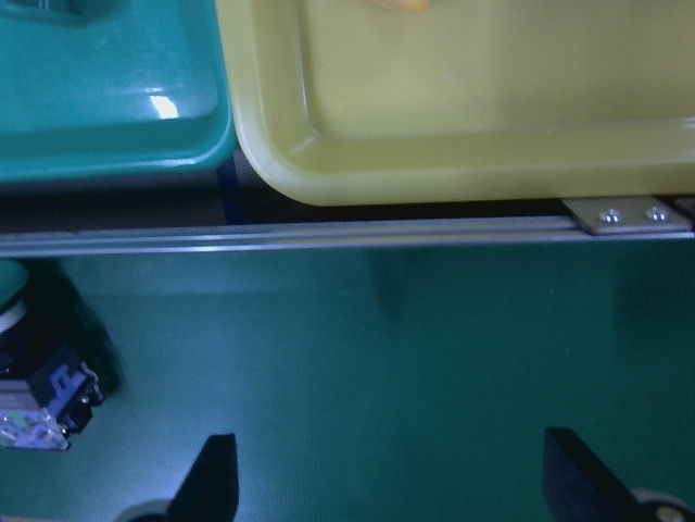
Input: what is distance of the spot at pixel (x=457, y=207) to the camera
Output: It's about 21.8cm away.
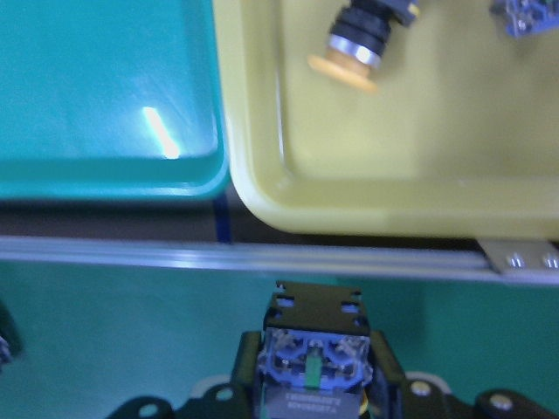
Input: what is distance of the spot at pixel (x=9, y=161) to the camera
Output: It's about 28.8cm away.
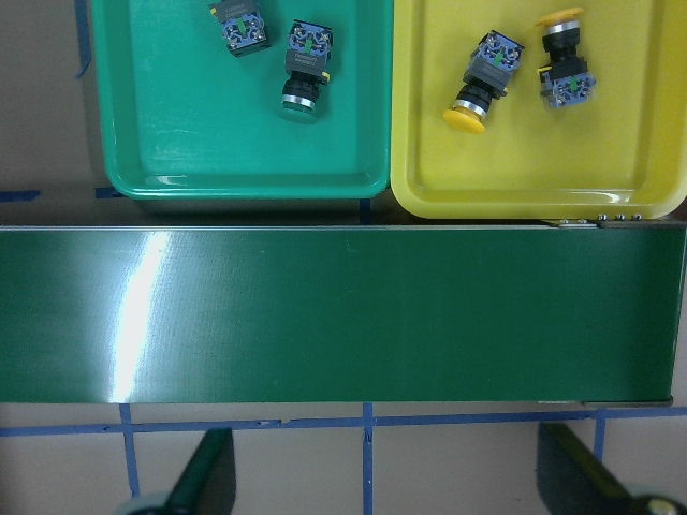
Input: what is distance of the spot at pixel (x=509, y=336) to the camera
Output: It's about 41.5cm away.
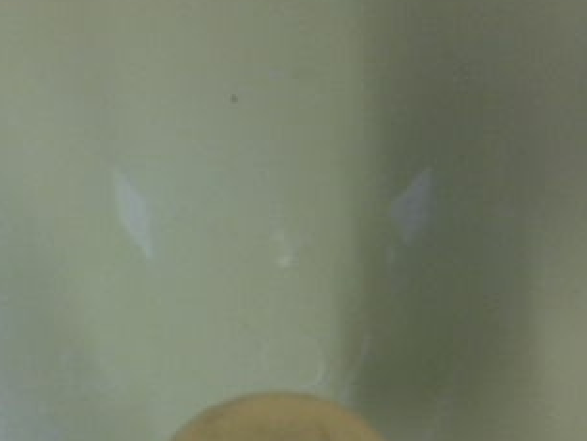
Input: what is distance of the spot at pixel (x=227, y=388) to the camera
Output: It's about 22.4cm away.
